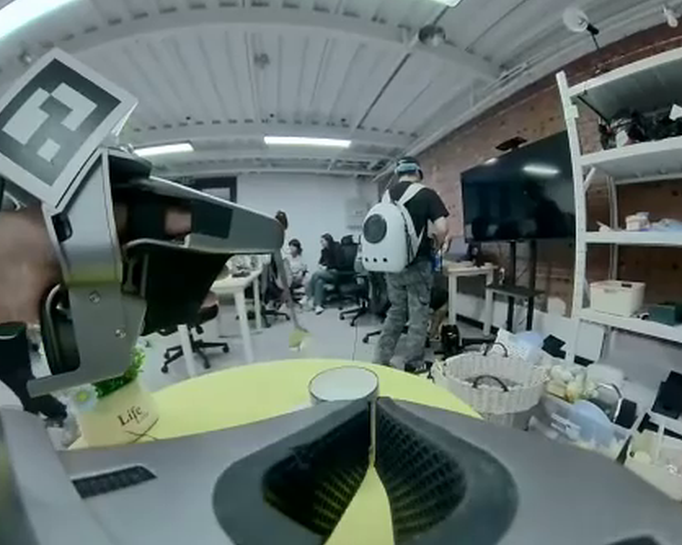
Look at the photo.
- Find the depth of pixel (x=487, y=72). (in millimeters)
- About 2029mm from the camera.
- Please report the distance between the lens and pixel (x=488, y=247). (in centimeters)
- Somewhere near 257.5cm.
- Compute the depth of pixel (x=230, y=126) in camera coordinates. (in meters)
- It's 3.439m away.
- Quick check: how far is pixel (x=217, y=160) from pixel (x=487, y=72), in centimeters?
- It comes to 479.9cm.
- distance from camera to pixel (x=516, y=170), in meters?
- I'd say 1.698m.
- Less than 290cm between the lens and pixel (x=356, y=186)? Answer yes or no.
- no
